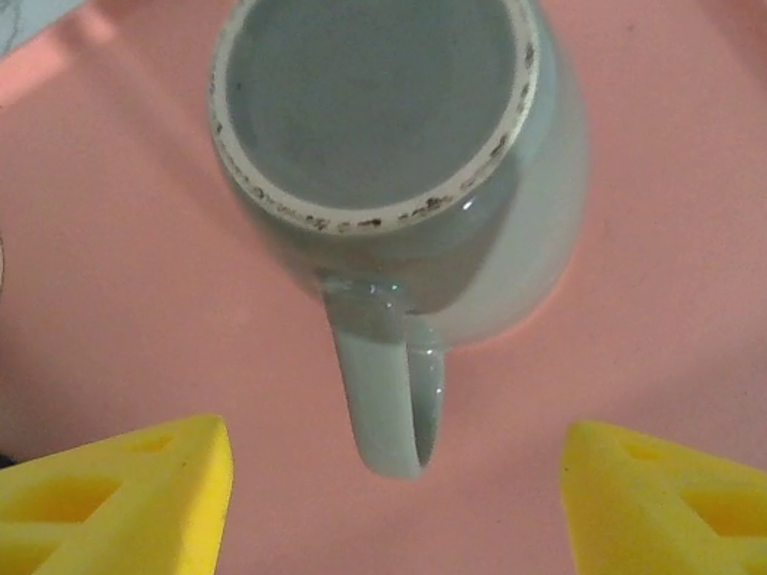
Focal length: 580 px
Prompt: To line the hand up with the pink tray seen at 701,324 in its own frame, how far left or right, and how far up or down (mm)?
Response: Move 88 mm right and 22 mm down.

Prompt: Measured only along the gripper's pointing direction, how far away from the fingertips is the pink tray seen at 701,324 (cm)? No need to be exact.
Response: Around 7 cm to go.

